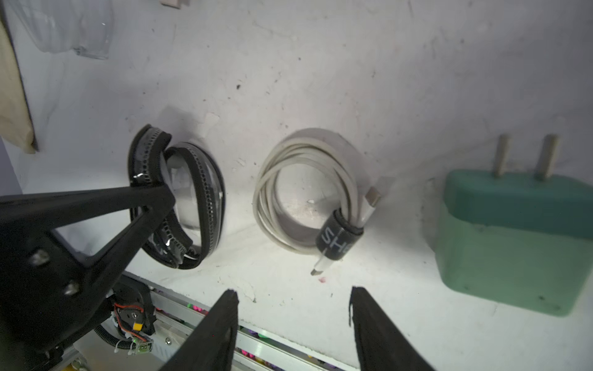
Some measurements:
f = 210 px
Q1. Operator question: how far should I jog the arm left/right and up/down to center on the mint green adapter seen at (513, 241), in m? Answer in JSON. Positive means left and up.
A1. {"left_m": -0.079, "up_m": 0.036}

Q2. Can you tell how far the mint green adapter seen at (513, 241) is from the camera, in m? Answer in JSON.
A2. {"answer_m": 0.075}

